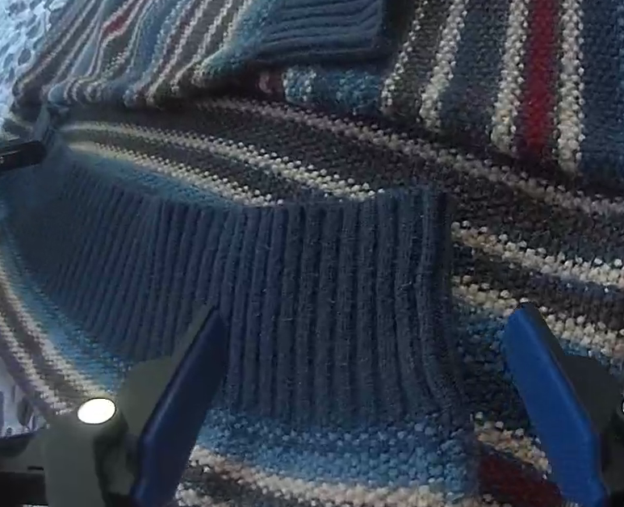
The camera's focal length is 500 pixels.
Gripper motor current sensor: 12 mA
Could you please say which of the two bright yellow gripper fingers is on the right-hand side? Neither is yellow; both are blue.
Which is nearer in depth, the spot at x=483, y=124 or the spot at x=98, y=60? the spot at x=483, y=124
between the spot at x=279, y=344 and the spot at x=1, y=299 which is further from camera the spot at x=1, y=299
Distance, the spot at x=291, y=127 to the ribbed blue cuff at x=342, y=292? 8.8 centimetres
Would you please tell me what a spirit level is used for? A spirit level is used to check whether a surface is perfectly horizontal or vertical.
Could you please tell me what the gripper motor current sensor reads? 12 mA
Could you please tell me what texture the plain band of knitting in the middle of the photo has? Ribbed, with raised parallel ridges
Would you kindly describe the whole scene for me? A knitted garment with stripes in blue, cream, brown and dark red lies folded and fills most of the view. Plain dark blue knitted bands edge parts of it, and a pale patterned surface shows at the upper left. Two gripper fingers reach in from the lower part of the photo.
